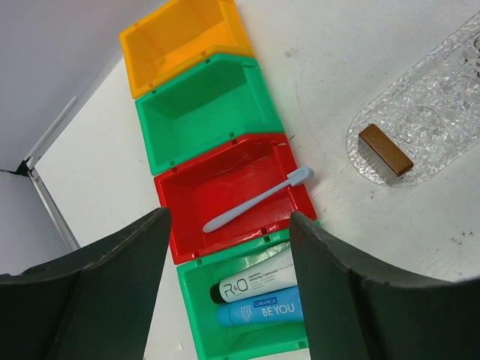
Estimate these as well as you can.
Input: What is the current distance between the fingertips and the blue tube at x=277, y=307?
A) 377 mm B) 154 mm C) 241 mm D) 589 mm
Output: C)
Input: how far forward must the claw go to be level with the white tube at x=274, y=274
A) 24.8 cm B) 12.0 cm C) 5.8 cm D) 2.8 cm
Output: C)
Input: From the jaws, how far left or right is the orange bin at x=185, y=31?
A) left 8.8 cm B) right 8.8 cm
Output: A)
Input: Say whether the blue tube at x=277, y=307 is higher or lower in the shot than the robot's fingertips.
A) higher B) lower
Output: B)
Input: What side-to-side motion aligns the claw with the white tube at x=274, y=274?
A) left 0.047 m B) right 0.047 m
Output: B)
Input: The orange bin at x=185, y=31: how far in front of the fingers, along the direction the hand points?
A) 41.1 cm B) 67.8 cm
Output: A)
